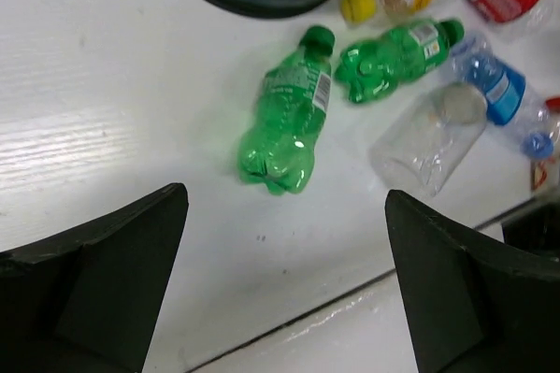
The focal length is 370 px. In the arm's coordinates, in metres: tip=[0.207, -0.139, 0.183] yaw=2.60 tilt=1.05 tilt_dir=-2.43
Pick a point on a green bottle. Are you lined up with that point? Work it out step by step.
Green bottle: at (275, 158)
Going straight down, the gripper lands at: (193, 187)
Error right in the picture ≈ 0.046 m
Error up in the picture ≈ 0.023 m
Picture right, in the arm's axes = (cos(yaw), sin(yaw)) = (cos(2.60), sin(2.60)) = (-0.857, 0.516)
Picture up, in the arm's axes = (-sin(yaw), cos(yaw)) = (-0.516, -0.857)
Move = error right × picture right + error up × picture up = 0.046 × (-0.857, 0.516) + 0.023 × (-0.516, -0.857) = (-0.051, 0.004) m
New position = tip + move = (0.207, -0.139) + (-0.051, 0.004) = (0.156, -0.135) m
Distance to move = √((-0.051)² + 0.004²) = 0.051 m
Lined up (within 0.02 m)? 0.051 ≥ 0.02, so no
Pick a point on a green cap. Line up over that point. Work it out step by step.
Green cap: at (319, 35)
Going straight down, the gripper lands at: (193, 187)
Error right in the picture ≈ 0.102 m
Error up in the picture ≈ 0.139 m
Picture right, in the arm's axes = (cos(yaw), sin(yaw)) = (cos(2.60), sin(2.60)) = (-0.857, 0.516)
Picture up, in the arm's axes = (-sin(yaw), cos(yaw)) = (-0.516, -0.857)
Move = error right × picture right + error up × picture up = 0.102 × (-0.857, 0.516) + 0.139 × (-0.516, -0.857) = (-0.159, -0.066) m
New position = tip + move = (0.207, -0.139) + (-0.159, -0.066) = (0.048, -0.205) m
Distance to move = √((-0.159)² + (-0.066)²) = 0.172 m
Lined up before the move (within 0.02 m)? 0.172 ≥ 0.02, so no
